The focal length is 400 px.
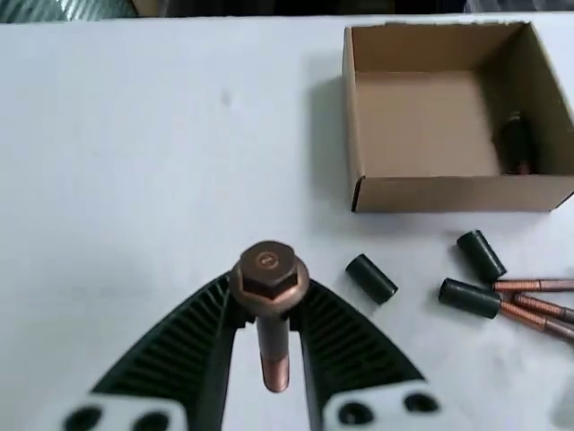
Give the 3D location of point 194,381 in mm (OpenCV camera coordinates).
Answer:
(-19, 35, 84)

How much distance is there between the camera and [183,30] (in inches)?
16.80

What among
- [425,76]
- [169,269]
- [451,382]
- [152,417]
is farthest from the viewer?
[425,76]

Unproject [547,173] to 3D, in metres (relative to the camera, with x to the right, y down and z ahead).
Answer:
(0.194, -0.030, 0.303)

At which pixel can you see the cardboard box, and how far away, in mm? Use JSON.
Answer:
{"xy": [448, 193], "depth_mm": 280}

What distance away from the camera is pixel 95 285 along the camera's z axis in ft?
0.968

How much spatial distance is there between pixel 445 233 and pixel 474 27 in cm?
16.8

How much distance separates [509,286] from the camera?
272mm

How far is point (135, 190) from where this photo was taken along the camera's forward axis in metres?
0.332

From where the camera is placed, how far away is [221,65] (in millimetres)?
397

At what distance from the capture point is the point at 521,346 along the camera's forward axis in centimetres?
26.0

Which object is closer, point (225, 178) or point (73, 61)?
point (225, 178)

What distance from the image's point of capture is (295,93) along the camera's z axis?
37.4cm

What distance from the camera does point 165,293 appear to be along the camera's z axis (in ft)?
0.949

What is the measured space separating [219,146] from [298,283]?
256 mm

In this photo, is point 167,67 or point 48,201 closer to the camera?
point 48,201

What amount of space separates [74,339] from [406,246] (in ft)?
0.791

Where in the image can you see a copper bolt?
(272, 346)

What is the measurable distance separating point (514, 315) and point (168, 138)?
0.984ft
